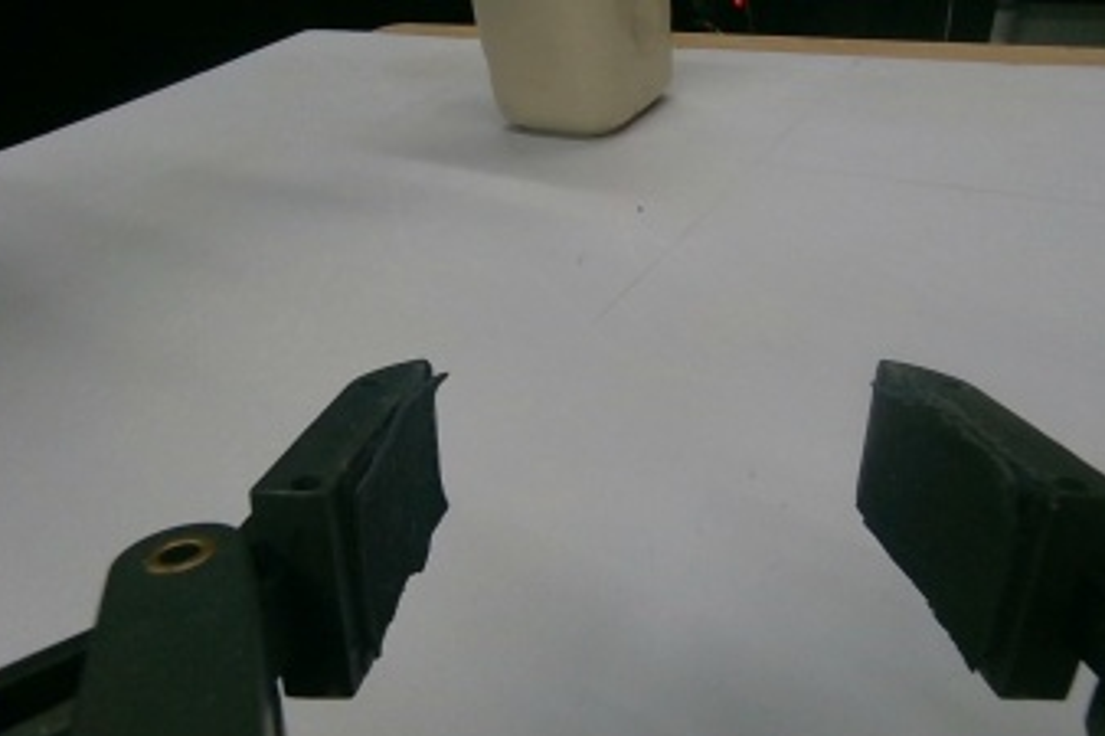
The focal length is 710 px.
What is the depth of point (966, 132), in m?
0.315
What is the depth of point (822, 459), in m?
0.184
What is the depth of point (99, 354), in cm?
27.1
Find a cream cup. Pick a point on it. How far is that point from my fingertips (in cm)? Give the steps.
Where the fingertips would meet: pixel (650, 433), depth: about 11.2 cm
Cream cup: pixel (577, 60), depth: about 33.3 cm
Forward = object depth - fingertip depth = 33.3 - 11.2 = 22.1 cm
Right of the fingertips: about -1.7 cm
Down from the fingertips: about -16.3 cm
Distance = sqrt(forward^2 + right^2 + down^2) = sqrt(22.1^2 + (-1.7)^2 + (-16.3)^2) = 27.5 cm
